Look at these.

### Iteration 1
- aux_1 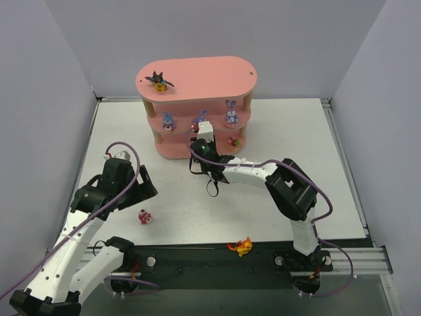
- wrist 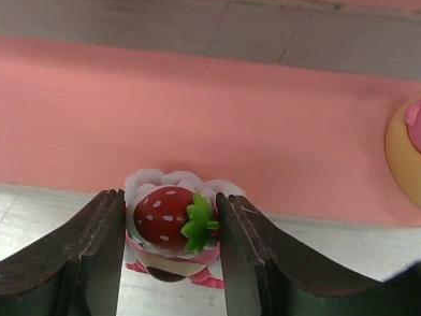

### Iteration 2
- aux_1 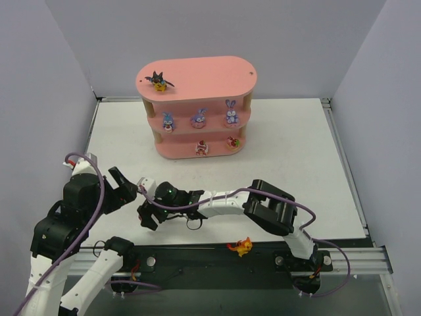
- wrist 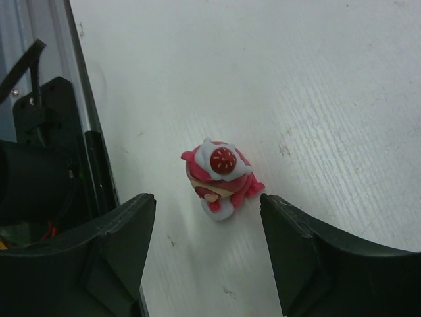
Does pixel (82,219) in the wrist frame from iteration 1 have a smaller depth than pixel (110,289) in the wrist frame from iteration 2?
No.

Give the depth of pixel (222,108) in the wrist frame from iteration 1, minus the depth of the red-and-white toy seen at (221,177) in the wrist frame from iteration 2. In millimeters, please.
83 mm.

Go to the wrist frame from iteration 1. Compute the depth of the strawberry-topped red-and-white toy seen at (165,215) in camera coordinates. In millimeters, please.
128 mm.

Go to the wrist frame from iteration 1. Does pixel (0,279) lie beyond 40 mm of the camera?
Yes.

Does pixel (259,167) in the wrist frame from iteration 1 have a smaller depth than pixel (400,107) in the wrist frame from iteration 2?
No.

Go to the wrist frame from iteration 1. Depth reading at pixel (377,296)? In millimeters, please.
45 mm.

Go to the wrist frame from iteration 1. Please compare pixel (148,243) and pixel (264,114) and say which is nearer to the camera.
Pixel (148,243).

